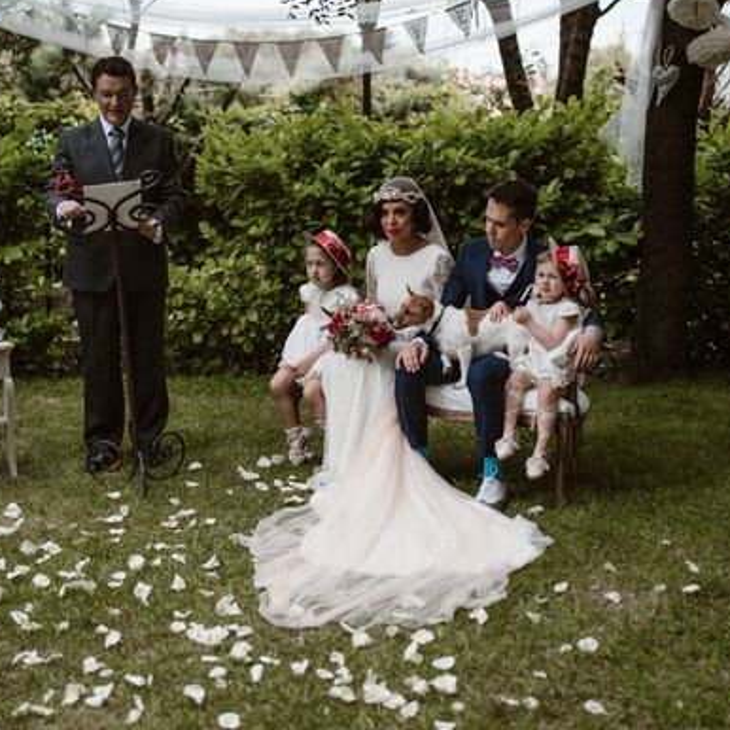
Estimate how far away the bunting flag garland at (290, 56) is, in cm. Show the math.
Opposite edges: (289, 40), (289, 77)
Actual size ~ 19.1 cm
Apparent size = 77 - 40 = 37 px
Focal length ~ 1060 px
Distance from the camera = focal length * actual size / apparent size = 1060 * 19.1 / 37 = 547.2 cm
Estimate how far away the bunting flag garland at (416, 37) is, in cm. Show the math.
Opposite edges: (422, 16), (422, 54)
Actual size ~ 19.5 cm
Apparent size = 54 - 16 = 38 px
Distance from the camera = focal length * actual size / apparent size = 1060 * 19.5 / 38 = 543.9 cm
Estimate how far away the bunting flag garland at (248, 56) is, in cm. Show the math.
Opposite edges: (246, 40), (246, 77)
Actual size ~ 19.2 cm
Apparent size = 77 - 40 = 37 px
Distance from the camera = focal length * actual size / apparent size = 1060 * 19.2 / 37 = 550.1 cm
